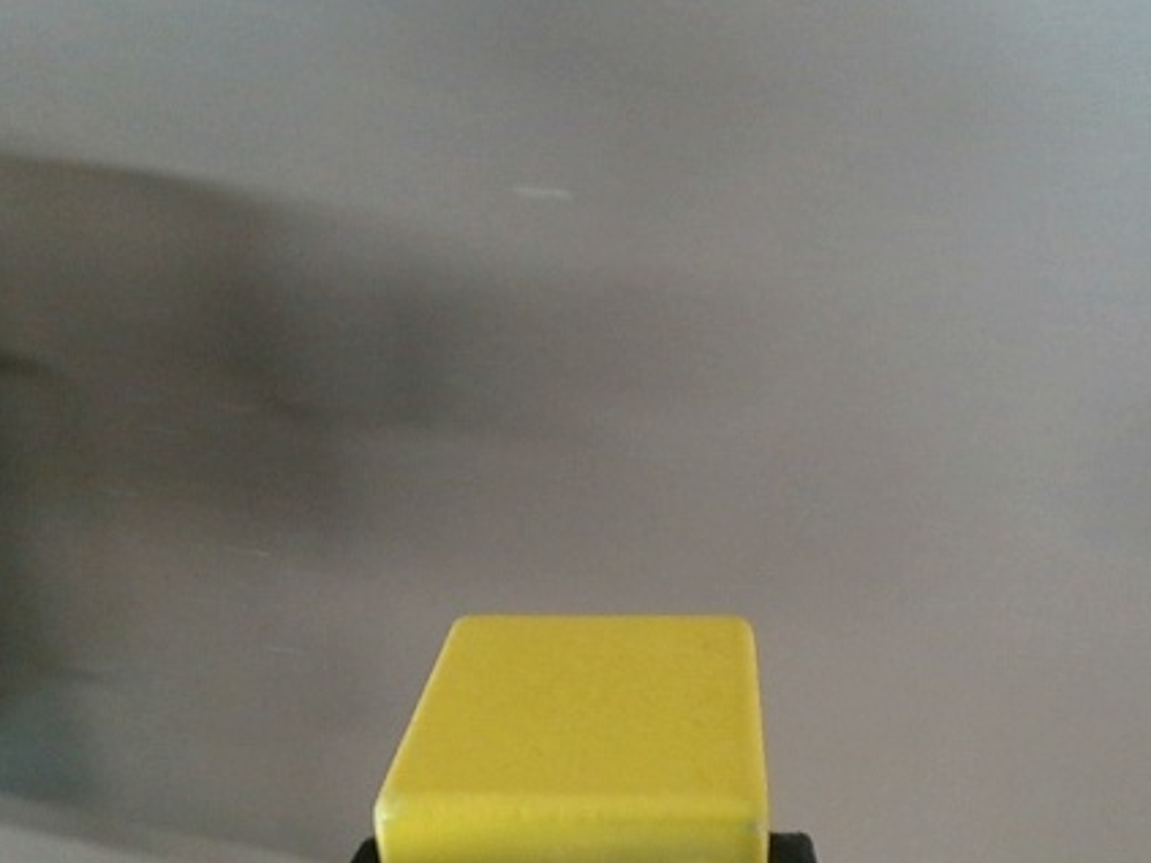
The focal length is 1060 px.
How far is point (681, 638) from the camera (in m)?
0.174
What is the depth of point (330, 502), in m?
0.449
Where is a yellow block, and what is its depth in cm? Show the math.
Pixel: (572, 809)
Edges: (382, 852), (765, 852)
Size in the image = 765 - 382 = 383 px
True size ≈ 5.0 cm
Distance from the camera = focal length · true size / size in the image = 1060 · 5.0 / 383 = 13.8 cm
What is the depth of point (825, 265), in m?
0.358
